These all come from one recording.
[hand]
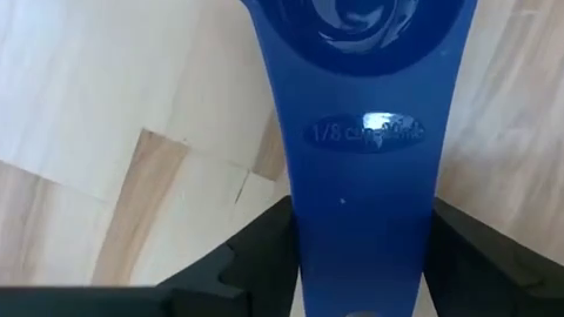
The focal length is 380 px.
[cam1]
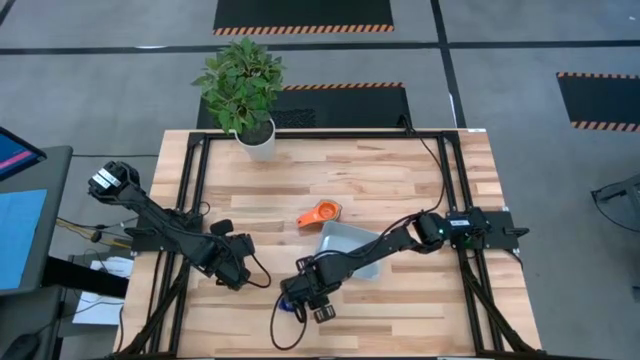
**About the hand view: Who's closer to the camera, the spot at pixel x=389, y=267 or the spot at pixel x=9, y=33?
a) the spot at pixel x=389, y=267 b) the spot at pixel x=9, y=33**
a

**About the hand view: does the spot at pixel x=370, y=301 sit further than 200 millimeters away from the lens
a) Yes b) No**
b

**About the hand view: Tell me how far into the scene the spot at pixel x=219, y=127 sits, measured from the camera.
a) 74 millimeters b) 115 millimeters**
b

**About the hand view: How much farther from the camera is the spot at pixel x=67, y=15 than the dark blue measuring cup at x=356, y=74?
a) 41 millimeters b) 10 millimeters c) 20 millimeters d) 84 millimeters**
a

